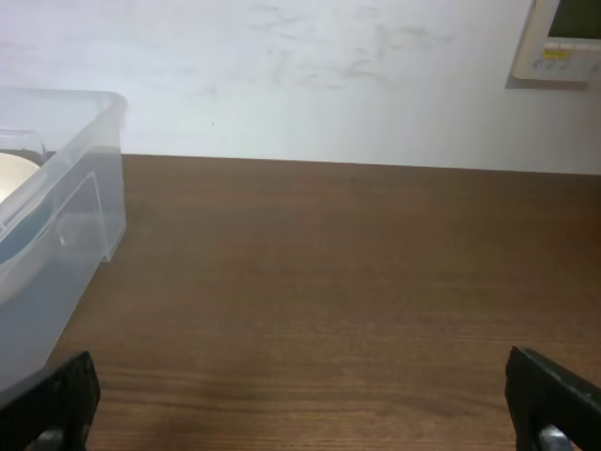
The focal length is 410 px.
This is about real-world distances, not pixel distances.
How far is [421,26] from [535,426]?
1.840 feet

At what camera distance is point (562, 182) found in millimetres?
634

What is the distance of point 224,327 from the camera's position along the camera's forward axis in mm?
328

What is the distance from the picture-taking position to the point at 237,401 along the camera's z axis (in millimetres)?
273

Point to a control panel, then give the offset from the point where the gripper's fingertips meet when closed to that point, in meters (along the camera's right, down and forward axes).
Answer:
[596, 36], offset (0.402, -0.289, 0.456)

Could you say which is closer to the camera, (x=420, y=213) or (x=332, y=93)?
(x=420, y=213)

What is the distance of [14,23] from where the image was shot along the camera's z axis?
0.51 metres

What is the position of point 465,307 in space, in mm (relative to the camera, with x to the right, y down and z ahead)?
(149, 74, 371)

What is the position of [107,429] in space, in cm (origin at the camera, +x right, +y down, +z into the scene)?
(-12.1, 12.7, 24.9)

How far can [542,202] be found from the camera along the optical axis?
0.57 metres

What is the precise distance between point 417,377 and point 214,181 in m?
0.36

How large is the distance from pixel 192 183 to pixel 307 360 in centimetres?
31.6

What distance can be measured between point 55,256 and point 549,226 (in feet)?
1.75

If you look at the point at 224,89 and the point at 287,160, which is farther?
the point at 287,160

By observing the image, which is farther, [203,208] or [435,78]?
[435,78]

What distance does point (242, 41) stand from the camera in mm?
538

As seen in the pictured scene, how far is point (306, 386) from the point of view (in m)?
0.29

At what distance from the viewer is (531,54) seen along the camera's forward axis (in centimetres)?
56.0
